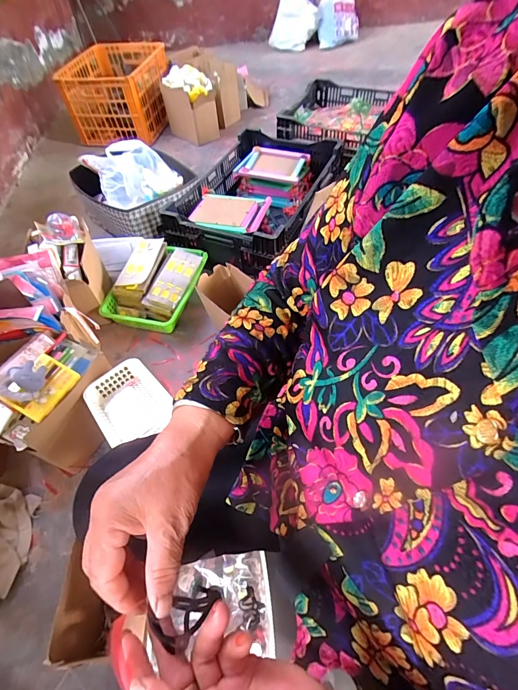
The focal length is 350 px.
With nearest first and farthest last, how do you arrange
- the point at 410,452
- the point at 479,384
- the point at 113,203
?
the point at 479,384 < the point at 410,452 < the point at 113,203

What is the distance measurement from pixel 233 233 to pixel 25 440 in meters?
0.753

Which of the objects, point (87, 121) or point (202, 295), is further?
point (87, 121)

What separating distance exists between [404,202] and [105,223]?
1427mm

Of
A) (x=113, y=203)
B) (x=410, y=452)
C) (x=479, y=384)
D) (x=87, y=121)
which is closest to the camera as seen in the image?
(x=479, y=384)

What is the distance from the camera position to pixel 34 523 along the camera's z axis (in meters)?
0.747

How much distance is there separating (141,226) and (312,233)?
3.474ft

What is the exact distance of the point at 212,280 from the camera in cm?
94.3

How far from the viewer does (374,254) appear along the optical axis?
0.677 ft

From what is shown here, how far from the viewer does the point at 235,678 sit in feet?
0.695

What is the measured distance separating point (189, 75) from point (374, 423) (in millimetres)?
1977

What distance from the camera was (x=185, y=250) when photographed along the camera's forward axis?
3.758ft

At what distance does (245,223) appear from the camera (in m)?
1.076

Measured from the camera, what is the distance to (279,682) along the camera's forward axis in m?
0.202

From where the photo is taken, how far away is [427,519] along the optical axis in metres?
0.182

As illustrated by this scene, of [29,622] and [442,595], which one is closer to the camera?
[442,595]

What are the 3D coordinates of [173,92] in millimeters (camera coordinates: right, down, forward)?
(-403, -1187, 1676)

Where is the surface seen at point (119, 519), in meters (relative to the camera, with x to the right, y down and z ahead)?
(-0.090, 0.112, 0.219)

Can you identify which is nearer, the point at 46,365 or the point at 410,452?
the point at 410,452

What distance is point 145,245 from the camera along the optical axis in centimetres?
112.3

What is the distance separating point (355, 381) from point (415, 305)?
5.9 centimetres

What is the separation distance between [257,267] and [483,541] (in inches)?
39.16

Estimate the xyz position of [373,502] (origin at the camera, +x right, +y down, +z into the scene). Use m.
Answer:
(0.068, 0.093, 0.206)
